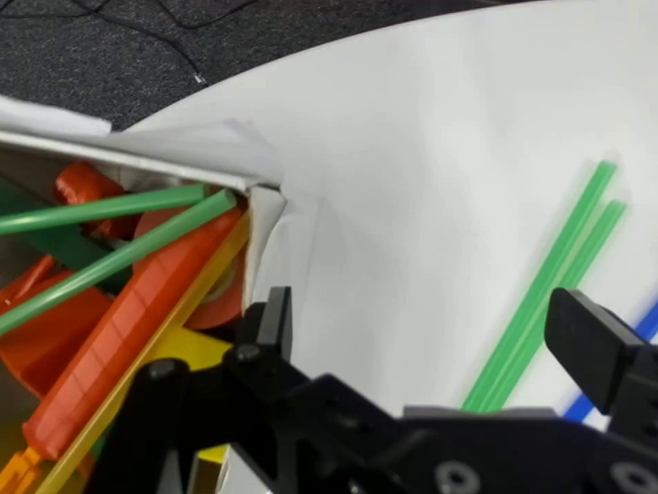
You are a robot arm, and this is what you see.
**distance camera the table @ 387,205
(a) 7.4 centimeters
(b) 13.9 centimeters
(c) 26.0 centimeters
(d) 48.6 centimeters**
(c) 26.0 centimeters

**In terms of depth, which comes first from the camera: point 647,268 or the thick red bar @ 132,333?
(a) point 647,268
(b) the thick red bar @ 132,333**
(b) the thick red bar @ 132,333

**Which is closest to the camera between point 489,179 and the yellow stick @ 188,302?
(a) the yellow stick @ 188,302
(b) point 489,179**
(a) the yellow stick @ 188,302

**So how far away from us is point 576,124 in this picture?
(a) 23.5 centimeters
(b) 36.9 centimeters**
(a) 23.5 centimeters

